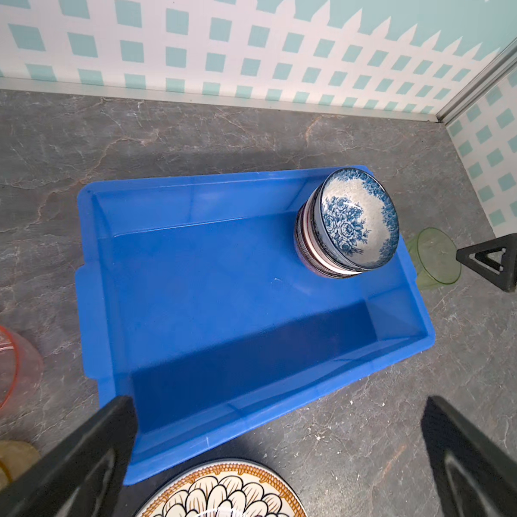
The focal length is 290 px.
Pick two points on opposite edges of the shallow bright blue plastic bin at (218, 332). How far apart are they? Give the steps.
Real span ≈ 24.2 cm
Edges: (197, 176), (283, 414)
Span in the image = √((283 - 197)² + (414 - 176)²) = 253 px
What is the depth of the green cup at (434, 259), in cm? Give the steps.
Real span ≈ 8.2 cm
Edges: (427, 228), (441, 285)
Span in the image = √((441 - 427)² + (285 - 228)²) = 59 px
Depth = focal length × real span / span in the image = 290 × 8.2 / 59 = 40.3 cm
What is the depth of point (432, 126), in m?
0.690
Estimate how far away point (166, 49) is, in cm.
42.8
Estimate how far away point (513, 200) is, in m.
0.643
